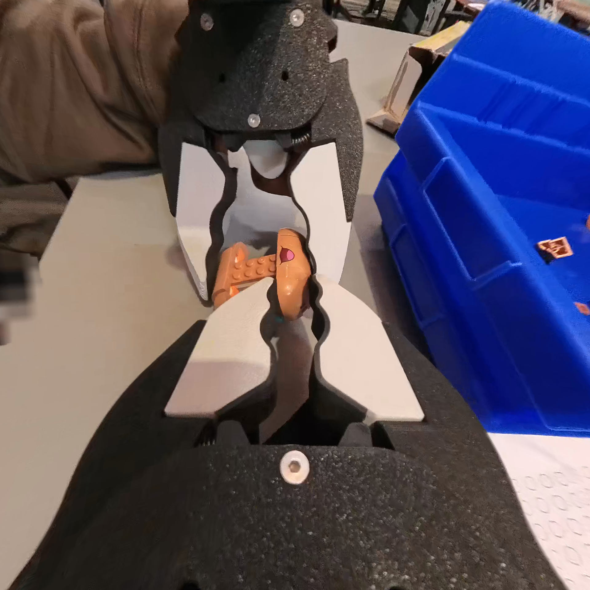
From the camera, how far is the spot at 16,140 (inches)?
About 8.5 in.
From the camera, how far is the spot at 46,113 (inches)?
About 8.1 in.
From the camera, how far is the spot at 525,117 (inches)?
About 7.3 in.
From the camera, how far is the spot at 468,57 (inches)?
About 6.1 in.
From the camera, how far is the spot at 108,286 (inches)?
About 7.1 in.
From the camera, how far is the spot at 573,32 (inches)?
About 5.9 in.
